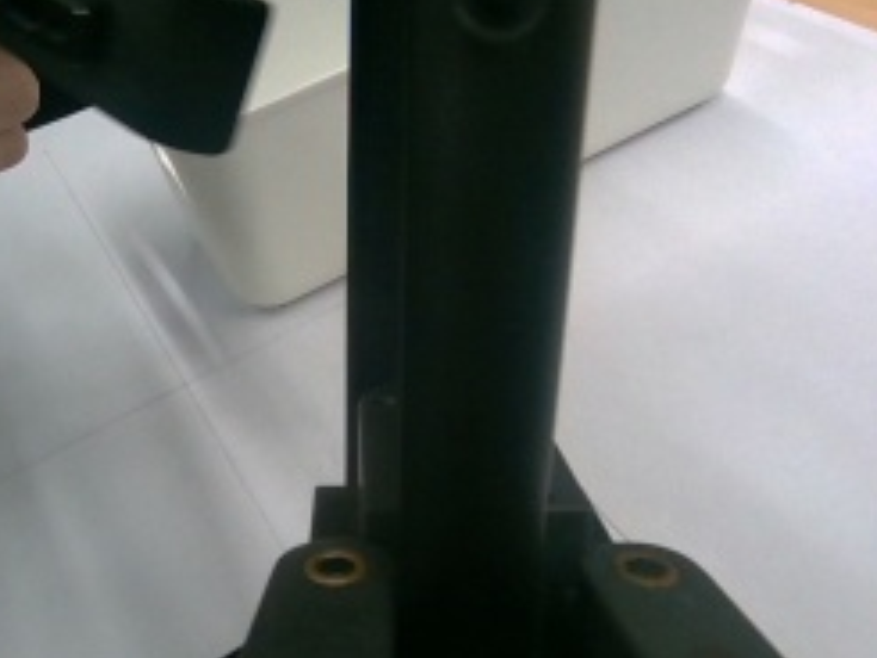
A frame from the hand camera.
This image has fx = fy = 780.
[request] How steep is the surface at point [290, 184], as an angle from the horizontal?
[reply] 86 deg
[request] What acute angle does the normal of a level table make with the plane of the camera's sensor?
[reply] 46 deg
